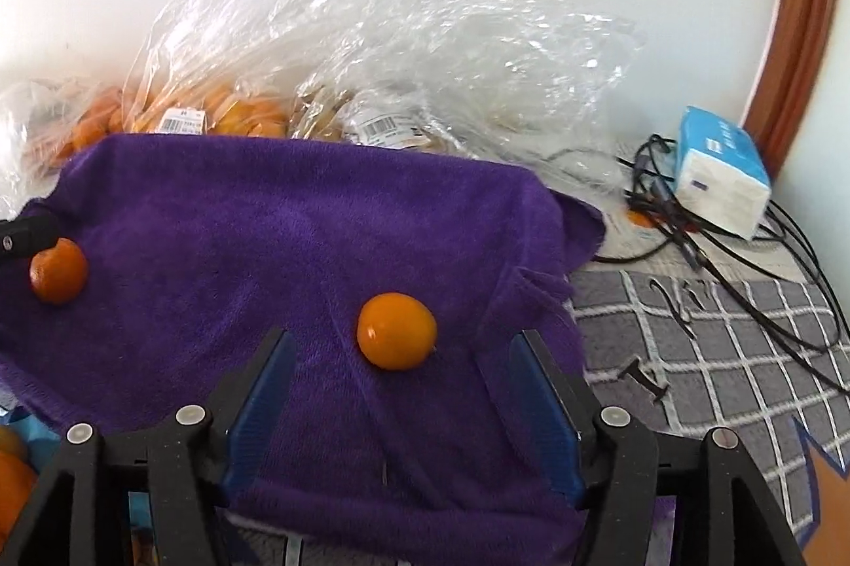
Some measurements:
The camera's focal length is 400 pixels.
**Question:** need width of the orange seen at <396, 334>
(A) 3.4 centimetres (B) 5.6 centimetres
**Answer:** (A)

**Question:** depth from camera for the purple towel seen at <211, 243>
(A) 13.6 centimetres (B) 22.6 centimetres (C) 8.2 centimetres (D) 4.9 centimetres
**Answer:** (B)

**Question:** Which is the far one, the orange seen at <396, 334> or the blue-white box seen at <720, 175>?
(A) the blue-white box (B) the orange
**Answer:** (A)

